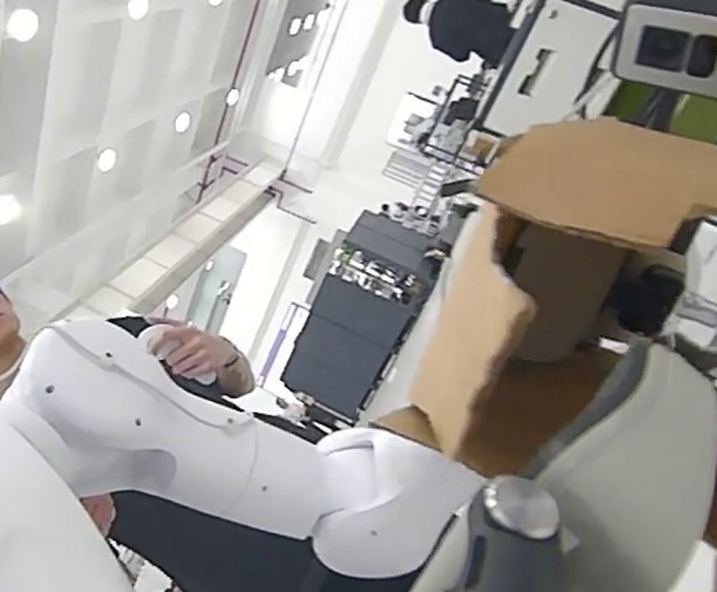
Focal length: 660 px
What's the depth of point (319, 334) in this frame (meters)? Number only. 5.53
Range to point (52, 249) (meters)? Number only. 6.12
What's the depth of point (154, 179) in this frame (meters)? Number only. 6.97
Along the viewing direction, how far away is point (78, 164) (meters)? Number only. 6.14
